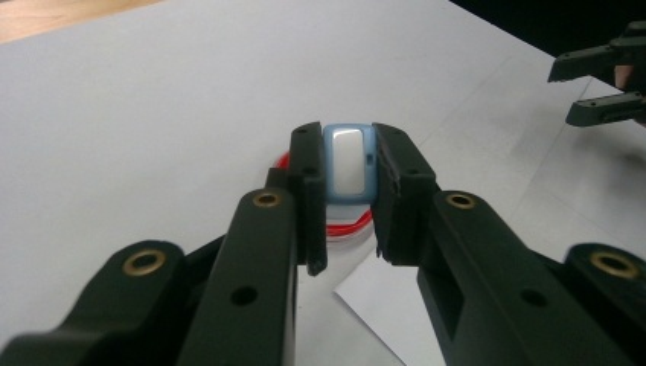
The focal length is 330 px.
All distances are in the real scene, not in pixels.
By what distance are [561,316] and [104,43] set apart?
0.353 metres

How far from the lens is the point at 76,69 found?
26.0cm

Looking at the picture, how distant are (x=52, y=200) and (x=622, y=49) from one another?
42.2 centimetres

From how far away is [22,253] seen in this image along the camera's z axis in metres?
0.177

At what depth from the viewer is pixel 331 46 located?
34.8 centimetres

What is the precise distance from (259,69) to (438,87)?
18.2 centimetres

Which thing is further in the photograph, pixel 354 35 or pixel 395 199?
pixel 354 35

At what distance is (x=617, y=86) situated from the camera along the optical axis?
0.945 feet

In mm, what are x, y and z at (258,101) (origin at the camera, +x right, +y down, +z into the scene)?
(-55, -69, 278)

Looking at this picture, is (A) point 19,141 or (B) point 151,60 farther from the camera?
(B) point 151,60

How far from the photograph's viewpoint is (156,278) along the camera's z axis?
0.189 ft

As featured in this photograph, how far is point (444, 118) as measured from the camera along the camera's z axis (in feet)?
1.034

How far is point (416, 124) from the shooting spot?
301 mm

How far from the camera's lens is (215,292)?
5.4 cm

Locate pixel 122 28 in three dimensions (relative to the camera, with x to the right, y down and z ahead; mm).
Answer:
(-183, -141, 298)

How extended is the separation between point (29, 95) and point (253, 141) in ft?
0.534

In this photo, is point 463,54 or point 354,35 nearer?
point 354,35

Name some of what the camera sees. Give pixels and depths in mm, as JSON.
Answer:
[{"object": "small blue-and-white block", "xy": [349, 163], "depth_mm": 105}]
